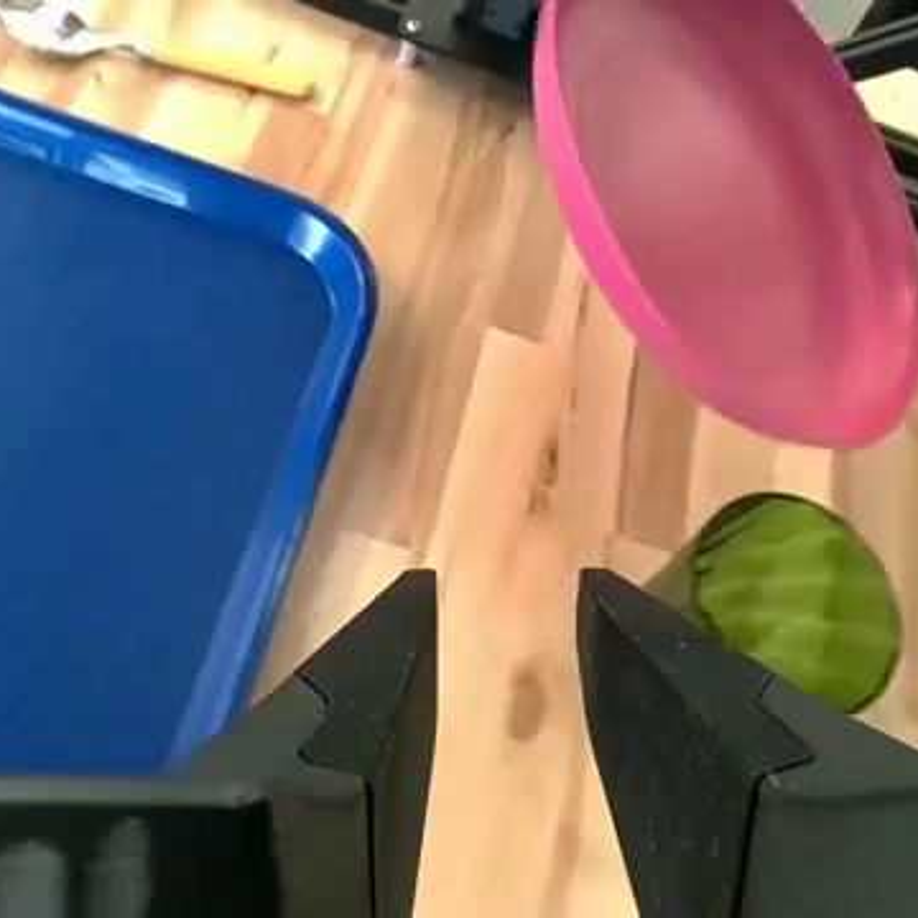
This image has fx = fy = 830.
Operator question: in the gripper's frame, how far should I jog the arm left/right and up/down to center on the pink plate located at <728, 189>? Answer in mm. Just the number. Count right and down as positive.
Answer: [+126, -46]
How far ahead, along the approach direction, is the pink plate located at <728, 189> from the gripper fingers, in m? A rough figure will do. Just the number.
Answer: 0.32
